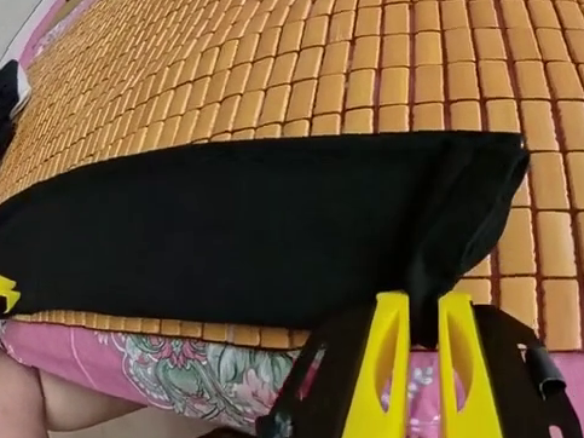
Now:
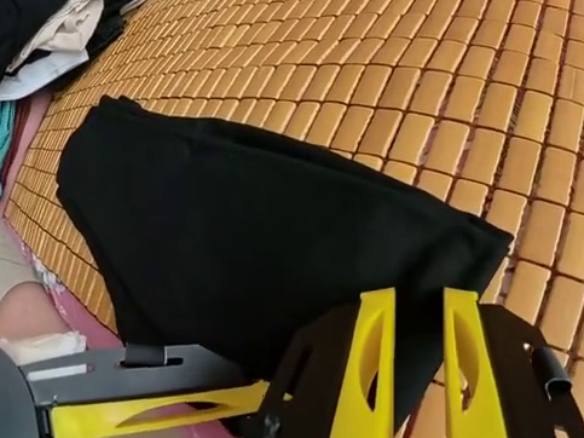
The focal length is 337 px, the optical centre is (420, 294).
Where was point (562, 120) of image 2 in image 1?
[244, 50]
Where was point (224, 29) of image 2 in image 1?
[76, 101]
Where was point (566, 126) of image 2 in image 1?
[246, 52]
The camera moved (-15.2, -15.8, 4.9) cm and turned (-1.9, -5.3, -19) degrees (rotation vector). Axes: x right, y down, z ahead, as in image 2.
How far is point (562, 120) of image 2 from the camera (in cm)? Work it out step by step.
Same point in image 1: (244, 50)
Lens distortion: too large to triangulate
Estimated depth ≈ 19.4 cm
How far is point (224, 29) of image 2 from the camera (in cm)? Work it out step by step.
Same point in image 1: (76, 101)
Lens distortion: too large to triangulate
Estimated depth ≈ 28.4 cm
